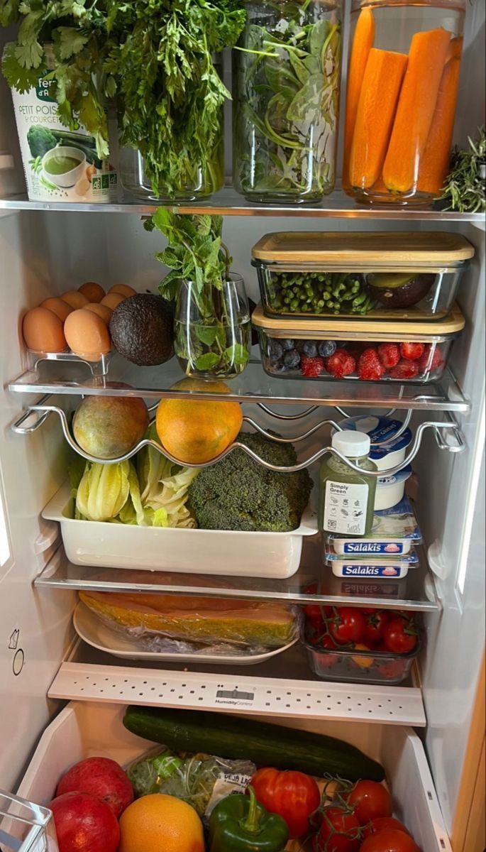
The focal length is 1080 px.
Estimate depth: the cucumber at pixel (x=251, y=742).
Roughly 120.5 cm from the viewpoint.

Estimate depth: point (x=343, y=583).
Roughly 116.7 cm from the viewpoint.

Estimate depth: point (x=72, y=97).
Roughly 95.8 cm from the viewpoint.

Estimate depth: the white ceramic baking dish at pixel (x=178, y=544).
Roughly 116.4 cm from the viewpoint.

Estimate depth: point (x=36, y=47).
Roughly 94.5 cm from the viewpoint.

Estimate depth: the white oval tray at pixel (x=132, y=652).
Roughly 122.3 cm from the viewpoint.

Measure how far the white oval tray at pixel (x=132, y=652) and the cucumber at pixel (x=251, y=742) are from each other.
Looks like 16.8 cm.

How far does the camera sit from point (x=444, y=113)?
Its depth is about 97.4 cm.

